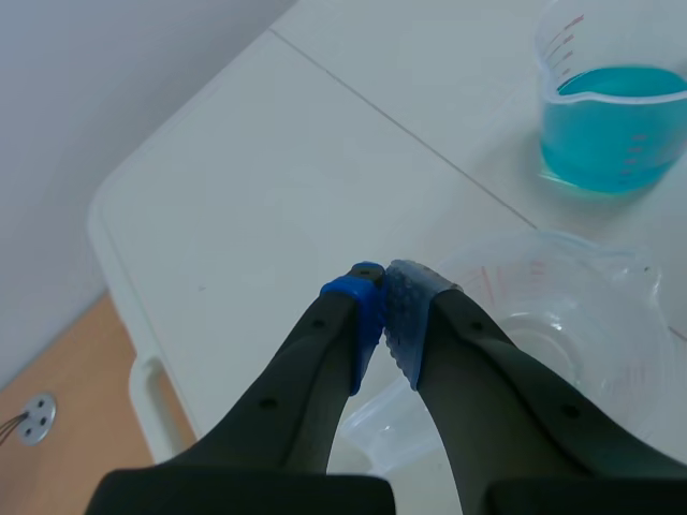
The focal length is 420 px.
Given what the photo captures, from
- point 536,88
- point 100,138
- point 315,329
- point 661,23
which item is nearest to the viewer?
point 315,329

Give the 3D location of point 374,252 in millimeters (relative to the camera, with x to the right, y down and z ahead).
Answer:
(18, -9, 289)

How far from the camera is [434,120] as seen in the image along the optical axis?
31.2cm

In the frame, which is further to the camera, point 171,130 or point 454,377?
point 171,130

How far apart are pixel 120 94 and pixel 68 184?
13.8 centimetres

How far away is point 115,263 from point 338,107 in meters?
0.242

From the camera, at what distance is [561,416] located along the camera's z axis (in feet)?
0.213

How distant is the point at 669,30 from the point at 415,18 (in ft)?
0.647

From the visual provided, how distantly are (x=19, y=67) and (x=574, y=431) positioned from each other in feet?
1.929

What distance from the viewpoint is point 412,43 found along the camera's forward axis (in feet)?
1.148

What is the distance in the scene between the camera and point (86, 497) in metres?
0.558

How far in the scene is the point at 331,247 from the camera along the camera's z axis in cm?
30.3

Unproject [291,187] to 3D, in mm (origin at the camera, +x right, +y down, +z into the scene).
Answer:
(-44, -64, 338)

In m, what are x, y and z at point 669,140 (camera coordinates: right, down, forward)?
(0.156, -0.061, 0.202)

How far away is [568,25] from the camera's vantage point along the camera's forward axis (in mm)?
225

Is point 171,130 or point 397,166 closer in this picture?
point 397,166

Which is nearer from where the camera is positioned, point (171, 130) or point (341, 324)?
point (341, 324)

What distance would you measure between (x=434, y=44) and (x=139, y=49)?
0.362m

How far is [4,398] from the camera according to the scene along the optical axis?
68.8 centimetres

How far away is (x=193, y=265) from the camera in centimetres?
34.3

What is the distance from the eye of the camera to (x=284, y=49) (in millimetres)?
407

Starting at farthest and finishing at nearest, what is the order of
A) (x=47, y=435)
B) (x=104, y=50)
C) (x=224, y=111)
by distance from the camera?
(x=47, y=435)
(x=104, y=50)
(x=224, y=111)

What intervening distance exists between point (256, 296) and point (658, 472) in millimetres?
276
